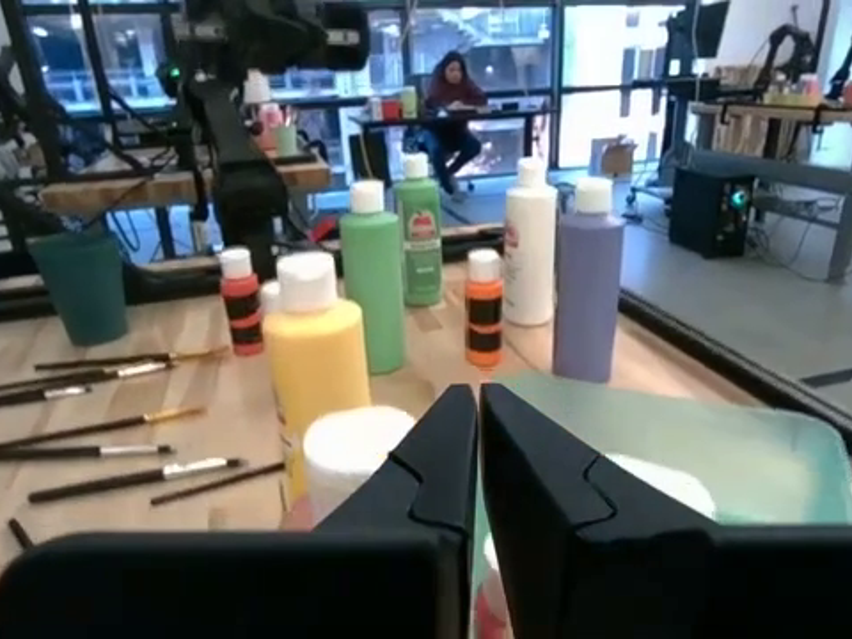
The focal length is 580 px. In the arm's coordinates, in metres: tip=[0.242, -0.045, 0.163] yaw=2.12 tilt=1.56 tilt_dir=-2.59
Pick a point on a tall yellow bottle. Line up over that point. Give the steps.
Tall yellow bottle: pixel (315, 331)
Where the gripper would land: below the image
Error right in the image ≈ -0.069 m
Error up in the image ≈ 0.152 m
Image right, in the arm's axes = (cos(yaw), sin(yaw)) = (cos(2.12), sin(2.12)) = (-0.522, 0.853)
Image up, in the arm's axes = (-sin(yaw), cos(yaw)) = (-0.853, -0.522)
Move = error right × image right + error up × image up = -0.069 × (-0.522, 0.853) + 0.152 × (-0.853, -0.522) = (-0.094, -0.138) m
Target = tip + move = (0.242, -0.045) + (-0.094, -0.138) = (0.148, -0.183) m
Distance to move = √((-0.094)² + (-0.138)²) = 0.167 m
Lined up already (within 0.02 m)? 0.167 ≥ 0.02, so no
